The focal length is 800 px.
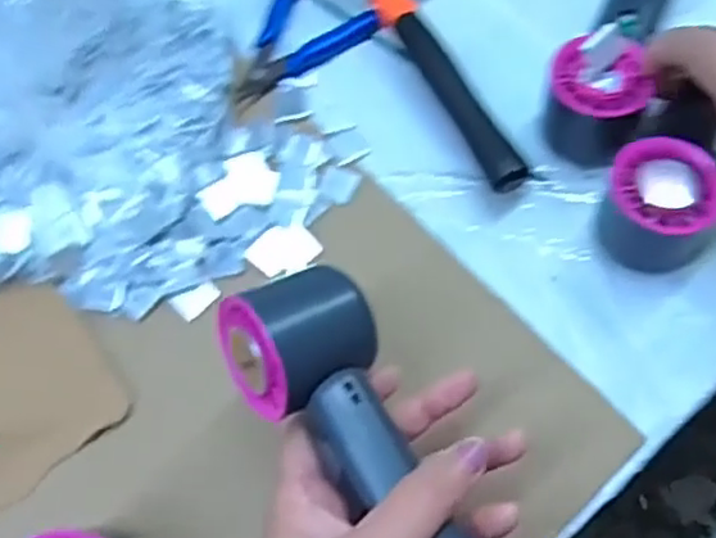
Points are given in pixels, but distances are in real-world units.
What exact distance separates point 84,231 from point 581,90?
286mm

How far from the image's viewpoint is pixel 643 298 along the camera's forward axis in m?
0.435

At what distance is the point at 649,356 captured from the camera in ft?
1.383

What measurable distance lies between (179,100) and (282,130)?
0.063 m

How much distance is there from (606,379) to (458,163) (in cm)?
15.2

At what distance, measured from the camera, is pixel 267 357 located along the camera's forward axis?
13.13 inches

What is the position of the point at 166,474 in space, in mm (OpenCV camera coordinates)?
(-99, 107, 430)

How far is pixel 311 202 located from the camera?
0.470m

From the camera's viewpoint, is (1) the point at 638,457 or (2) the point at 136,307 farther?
(2) the point at 136,307

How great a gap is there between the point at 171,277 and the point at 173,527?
13.3 cm

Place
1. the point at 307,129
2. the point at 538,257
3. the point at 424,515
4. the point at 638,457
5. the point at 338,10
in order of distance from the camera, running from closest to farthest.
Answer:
the point at 424,515 < the point at 638,457 < the point at 538,257 < the point at 307,129 < the point at 338,10

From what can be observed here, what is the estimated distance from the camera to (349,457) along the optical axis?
33.3 cm

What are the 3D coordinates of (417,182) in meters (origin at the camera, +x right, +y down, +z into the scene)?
(0.036, -0.051, 0.473)

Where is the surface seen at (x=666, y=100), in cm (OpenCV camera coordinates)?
(17.4, -9.5, 44.0)

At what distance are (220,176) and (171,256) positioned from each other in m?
0.055

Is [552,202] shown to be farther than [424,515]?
Yes

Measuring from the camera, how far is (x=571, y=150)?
458 mm

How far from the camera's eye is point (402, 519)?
0.990ft

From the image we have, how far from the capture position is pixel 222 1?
529mm

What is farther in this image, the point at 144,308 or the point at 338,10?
the point at 338,10

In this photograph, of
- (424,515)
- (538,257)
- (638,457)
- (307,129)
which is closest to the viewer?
(424,515)

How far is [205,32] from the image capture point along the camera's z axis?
495 millimetres

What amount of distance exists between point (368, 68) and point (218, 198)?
12.6cm
